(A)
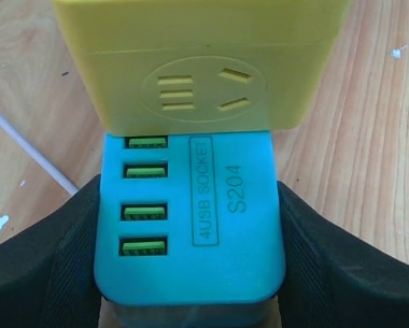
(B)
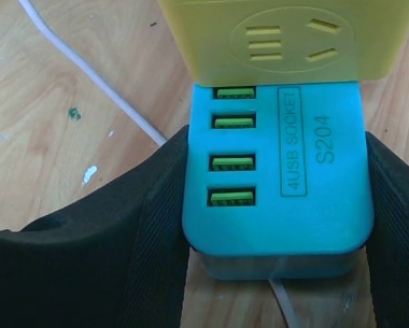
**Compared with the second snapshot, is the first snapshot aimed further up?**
yes

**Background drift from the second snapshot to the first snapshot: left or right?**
left

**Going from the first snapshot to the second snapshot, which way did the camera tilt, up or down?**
down

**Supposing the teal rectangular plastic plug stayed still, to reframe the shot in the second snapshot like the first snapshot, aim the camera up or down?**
up

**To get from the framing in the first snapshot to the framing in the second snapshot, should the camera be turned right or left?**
left

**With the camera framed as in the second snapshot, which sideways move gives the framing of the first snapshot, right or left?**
right

